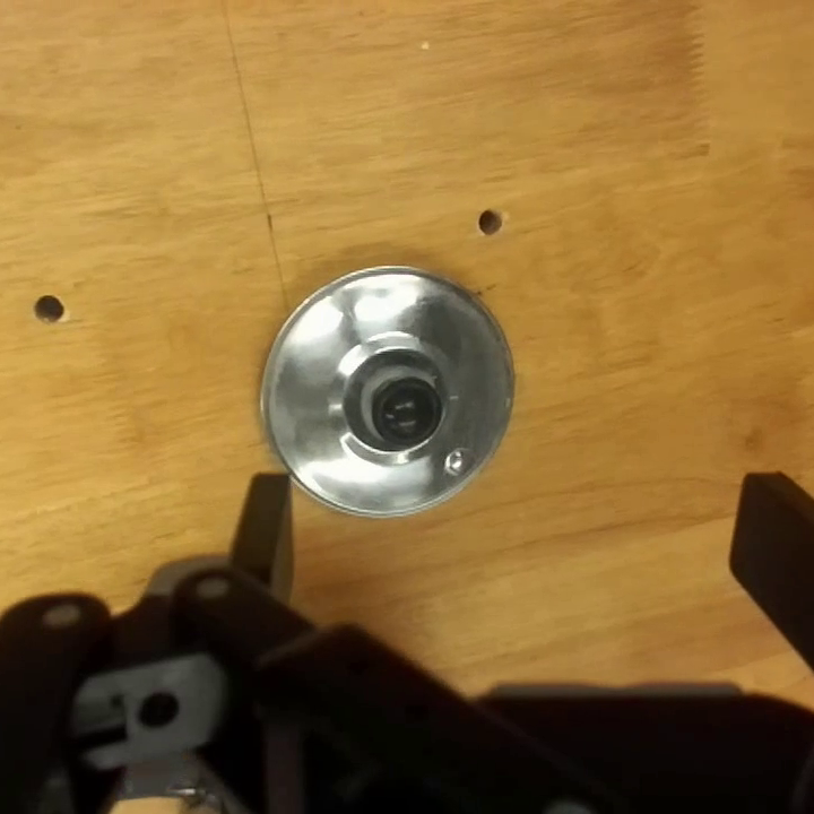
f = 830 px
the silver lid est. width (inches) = 3.8
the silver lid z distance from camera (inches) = 11.9
